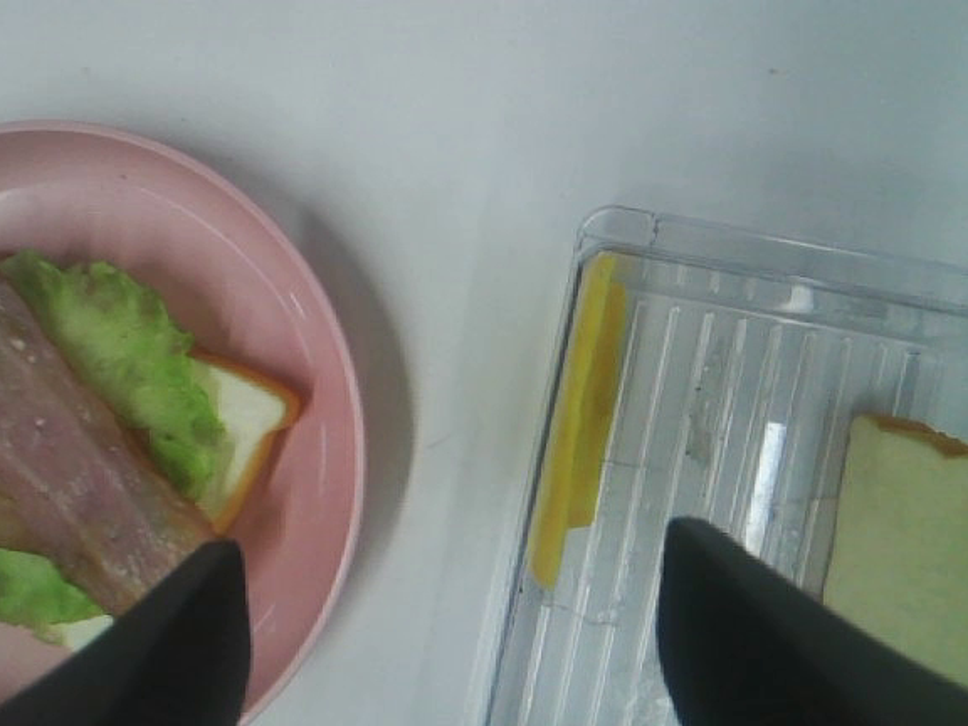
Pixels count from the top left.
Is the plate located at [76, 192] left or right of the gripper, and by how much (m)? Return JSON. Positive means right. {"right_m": -0.115}
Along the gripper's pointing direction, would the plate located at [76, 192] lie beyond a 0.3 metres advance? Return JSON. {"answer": false}
